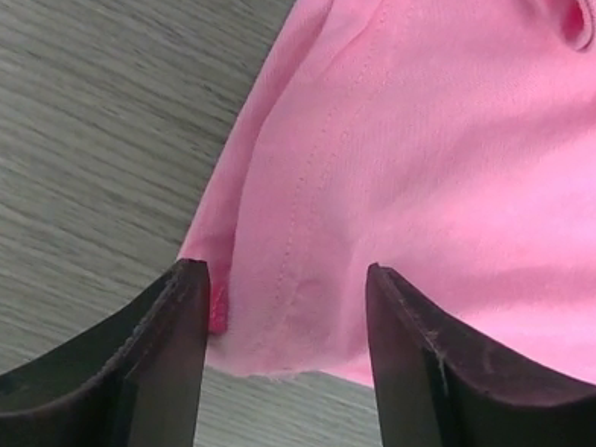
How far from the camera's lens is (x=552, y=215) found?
0.559ft

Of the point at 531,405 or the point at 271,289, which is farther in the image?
the point at 271,289

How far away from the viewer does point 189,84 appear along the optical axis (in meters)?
0.151

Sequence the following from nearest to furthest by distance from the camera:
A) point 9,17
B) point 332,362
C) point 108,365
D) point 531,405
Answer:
point 531,405, point 108,365, point 9,17, point 332,362

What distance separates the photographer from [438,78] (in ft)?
0.505

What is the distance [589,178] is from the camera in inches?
6.60

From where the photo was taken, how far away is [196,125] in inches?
6.08

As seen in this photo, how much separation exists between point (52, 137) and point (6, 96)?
0.57 inches

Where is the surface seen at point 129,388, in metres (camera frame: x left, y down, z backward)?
(0.022, 0.021, -0.078)

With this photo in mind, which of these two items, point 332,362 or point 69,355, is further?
point 332,362

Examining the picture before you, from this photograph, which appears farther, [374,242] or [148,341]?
[374,242]

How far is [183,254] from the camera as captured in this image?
0.161 metres

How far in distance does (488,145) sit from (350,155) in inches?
1.51

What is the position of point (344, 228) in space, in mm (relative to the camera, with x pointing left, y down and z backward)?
(-12, 1, -160)

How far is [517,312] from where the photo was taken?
0.177 m

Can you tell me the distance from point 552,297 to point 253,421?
98 millimetres

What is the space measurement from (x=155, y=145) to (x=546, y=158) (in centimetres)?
10.6

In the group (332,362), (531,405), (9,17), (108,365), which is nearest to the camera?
(531,405)

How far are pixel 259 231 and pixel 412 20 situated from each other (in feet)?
0.219

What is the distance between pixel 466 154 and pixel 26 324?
5.08 inches

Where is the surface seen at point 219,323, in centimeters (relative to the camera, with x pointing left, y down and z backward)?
(2.1, 2.6, -16.0)

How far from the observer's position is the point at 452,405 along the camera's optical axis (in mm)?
71

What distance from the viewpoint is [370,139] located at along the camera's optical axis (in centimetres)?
15.5
